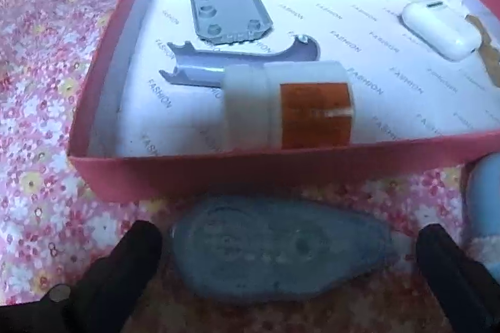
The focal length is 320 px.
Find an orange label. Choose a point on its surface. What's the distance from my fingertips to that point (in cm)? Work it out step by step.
Where the fingertips would meet: pixel (286, 218), depth ~ 13.1 cm
Orange label: pixel (290, 105), depth ~ 10.1 cm
Forward = object depth - fingertip depth = 10.1 - 13.1 = -3.0 cm
Right of the fingertips ~ 0.1 cm
Down from the fingertips ~ -4.4 cm
Distance = sqrt(forward**2 + right**2 + down**2) = sqrt((-3.0)**2 + 0.1**2 + (-4.4)**2) = 5.3 cm
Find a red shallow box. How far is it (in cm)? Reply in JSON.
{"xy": [247, 167], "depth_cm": 10.2}
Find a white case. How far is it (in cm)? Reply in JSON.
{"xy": [439, 27], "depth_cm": 18.5}
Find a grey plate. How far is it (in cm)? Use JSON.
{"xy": [229, 14], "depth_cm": 18.7}
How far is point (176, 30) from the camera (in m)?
0.183
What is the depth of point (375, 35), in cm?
19.9
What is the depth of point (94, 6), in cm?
21.7
